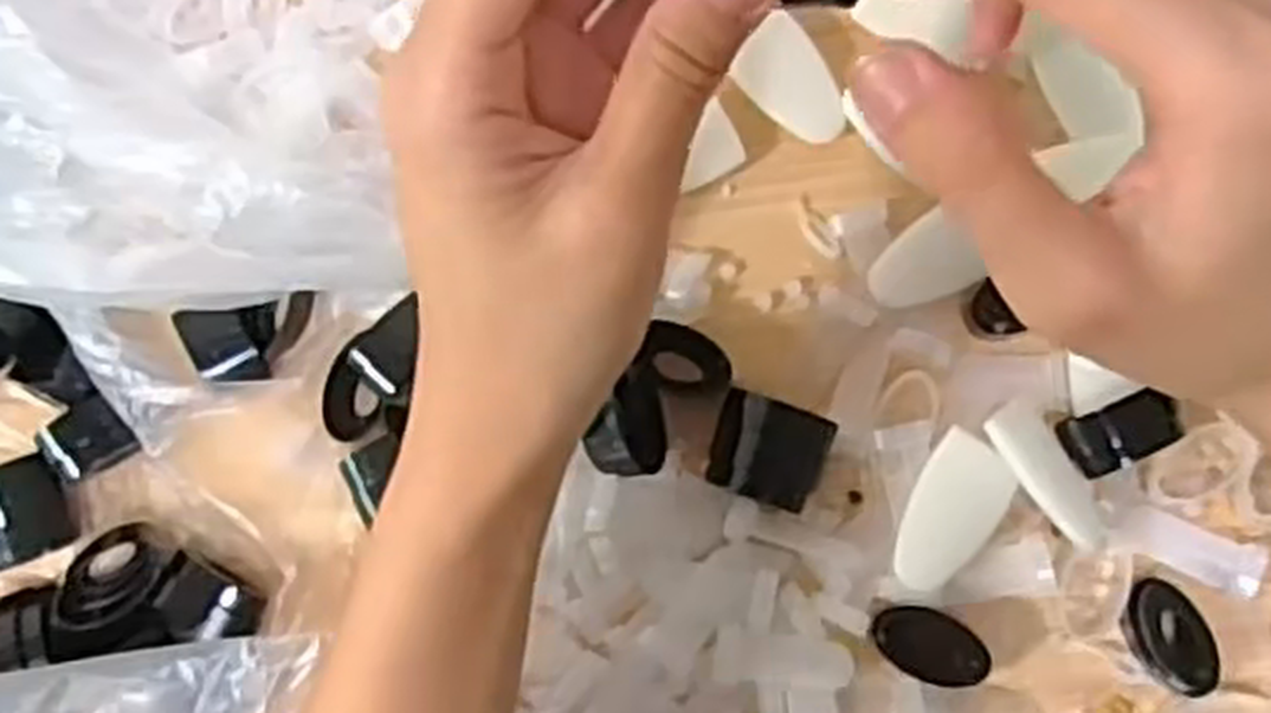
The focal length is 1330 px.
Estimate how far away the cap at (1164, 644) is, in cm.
36.1
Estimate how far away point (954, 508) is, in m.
0.373
